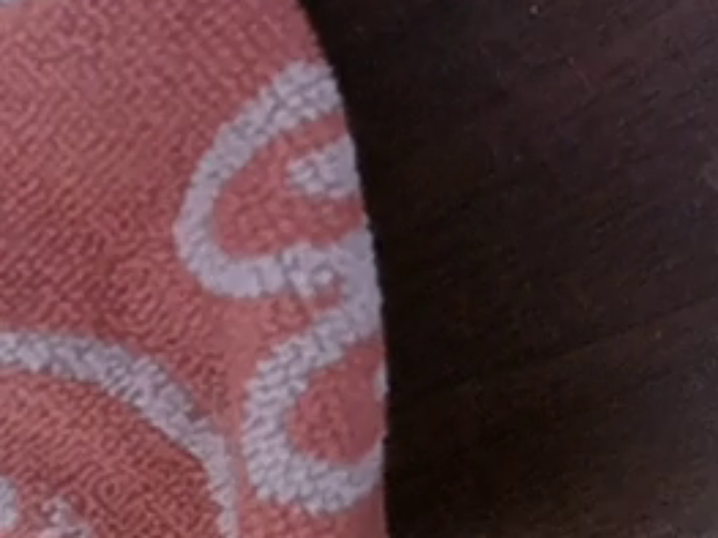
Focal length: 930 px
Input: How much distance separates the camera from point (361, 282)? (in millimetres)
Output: I'd say 89 millimetres.
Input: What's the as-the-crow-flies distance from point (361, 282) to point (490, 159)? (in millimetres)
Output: Estimated: 23 millimetres.
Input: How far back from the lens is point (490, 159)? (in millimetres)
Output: Maybe 102 millimetres.
